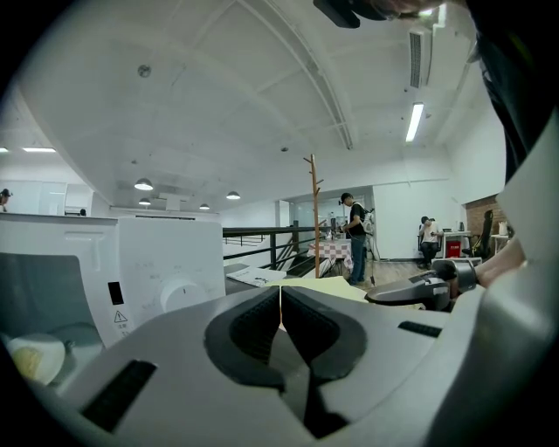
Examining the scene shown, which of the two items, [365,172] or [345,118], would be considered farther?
[365,172]

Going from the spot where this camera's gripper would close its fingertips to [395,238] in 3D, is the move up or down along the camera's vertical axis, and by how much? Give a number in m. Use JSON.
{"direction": "down", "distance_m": 0.366}

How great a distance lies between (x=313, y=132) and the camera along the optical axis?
302.7 cm

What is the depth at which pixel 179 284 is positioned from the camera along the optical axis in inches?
3.57

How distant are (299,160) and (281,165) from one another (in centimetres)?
69.2

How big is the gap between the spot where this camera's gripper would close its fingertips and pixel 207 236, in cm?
9.0

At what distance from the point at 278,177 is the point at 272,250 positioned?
3.907 m

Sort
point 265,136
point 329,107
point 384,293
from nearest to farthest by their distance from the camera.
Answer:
point 384,293 < point 329,107 < point 265,136

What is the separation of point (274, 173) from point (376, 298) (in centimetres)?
520.4

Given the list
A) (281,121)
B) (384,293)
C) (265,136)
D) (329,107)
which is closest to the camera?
(384,293)

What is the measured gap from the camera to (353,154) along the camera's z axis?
348.9 centimetres

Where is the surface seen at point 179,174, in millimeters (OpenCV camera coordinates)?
(-3934, -1962, 4314)

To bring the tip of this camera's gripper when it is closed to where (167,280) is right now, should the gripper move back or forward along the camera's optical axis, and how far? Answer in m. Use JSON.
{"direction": "back", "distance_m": 0.024}

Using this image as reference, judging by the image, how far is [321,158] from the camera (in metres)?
3.995

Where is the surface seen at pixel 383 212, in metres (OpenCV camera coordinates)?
(2.938, -0.319, 3.191)

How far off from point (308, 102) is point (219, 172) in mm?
4053

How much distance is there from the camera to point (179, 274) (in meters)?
0.095

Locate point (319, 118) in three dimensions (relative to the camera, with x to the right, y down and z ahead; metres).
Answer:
(0.953, -2.533, 2.604)

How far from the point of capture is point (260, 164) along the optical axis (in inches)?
185.16

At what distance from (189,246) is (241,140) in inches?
164.30

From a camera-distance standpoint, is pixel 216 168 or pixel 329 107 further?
pixel 216 168

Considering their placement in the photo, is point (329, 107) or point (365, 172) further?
point (365, 172)

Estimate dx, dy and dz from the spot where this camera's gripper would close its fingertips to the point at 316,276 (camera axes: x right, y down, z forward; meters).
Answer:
(0.334, 0.431, 1.036)

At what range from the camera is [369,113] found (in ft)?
6.988

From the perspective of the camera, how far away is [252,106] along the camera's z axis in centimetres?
226.2

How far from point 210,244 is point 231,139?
415.9 centimetres

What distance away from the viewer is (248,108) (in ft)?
7.525
